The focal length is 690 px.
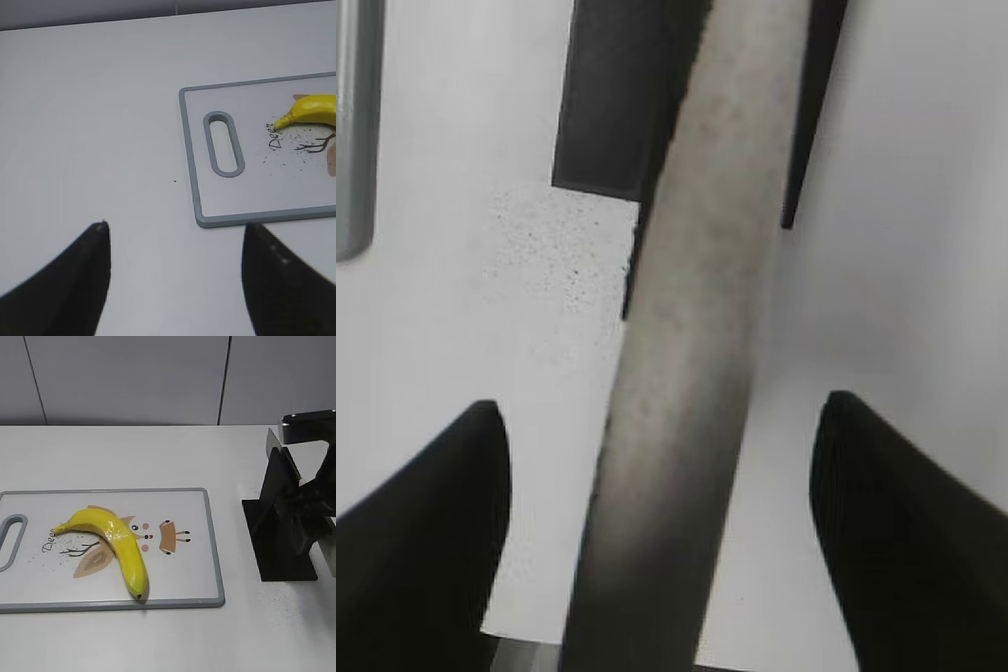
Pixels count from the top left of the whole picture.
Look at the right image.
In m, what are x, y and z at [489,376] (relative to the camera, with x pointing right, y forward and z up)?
(-0.063, 0.239, -0.014)

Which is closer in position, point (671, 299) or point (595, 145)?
point (671, 299)

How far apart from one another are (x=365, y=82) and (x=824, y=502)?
0.18 metres

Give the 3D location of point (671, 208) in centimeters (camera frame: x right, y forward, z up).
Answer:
(0.0, 8.1, 1.5)

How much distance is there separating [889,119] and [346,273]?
0.590 feet

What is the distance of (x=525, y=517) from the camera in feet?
0.85

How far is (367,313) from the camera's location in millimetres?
230

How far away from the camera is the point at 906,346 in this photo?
237mm

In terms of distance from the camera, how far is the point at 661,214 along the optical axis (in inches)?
3.25

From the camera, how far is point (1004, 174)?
0.22 m

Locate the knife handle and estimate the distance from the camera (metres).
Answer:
(690, 337), 0.081 metres

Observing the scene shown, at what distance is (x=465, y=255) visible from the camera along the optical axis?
8.81 inches

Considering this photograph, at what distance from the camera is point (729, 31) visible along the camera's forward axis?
7.7cm

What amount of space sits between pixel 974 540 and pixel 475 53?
0.19 metres

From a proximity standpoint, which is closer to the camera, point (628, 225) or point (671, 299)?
point (671, 299)

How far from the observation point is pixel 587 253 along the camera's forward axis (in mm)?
224

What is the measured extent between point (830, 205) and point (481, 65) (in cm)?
11.6

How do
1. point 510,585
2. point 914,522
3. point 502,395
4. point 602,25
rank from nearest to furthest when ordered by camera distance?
point 914,522, point 602,25, point 502,395, point 510,585
